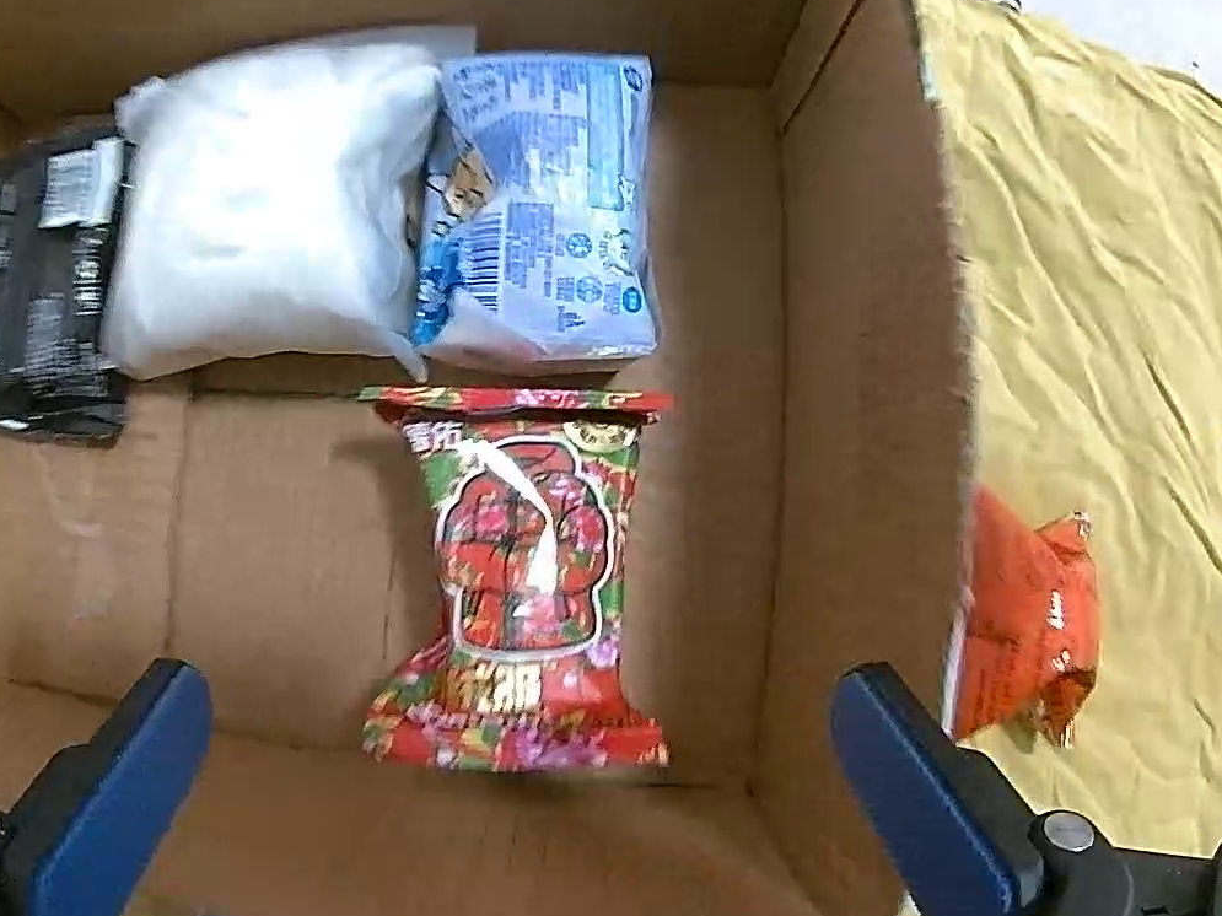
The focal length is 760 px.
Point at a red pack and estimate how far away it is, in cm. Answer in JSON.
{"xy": [526, 577], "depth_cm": 22.1}
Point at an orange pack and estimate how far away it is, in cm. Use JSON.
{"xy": [1023, 614], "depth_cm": 20.4}
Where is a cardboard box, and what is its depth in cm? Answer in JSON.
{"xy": [870, 258], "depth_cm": 17.8}
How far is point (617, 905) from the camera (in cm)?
16.1
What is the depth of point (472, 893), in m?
0.16
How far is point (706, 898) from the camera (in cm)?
16.4
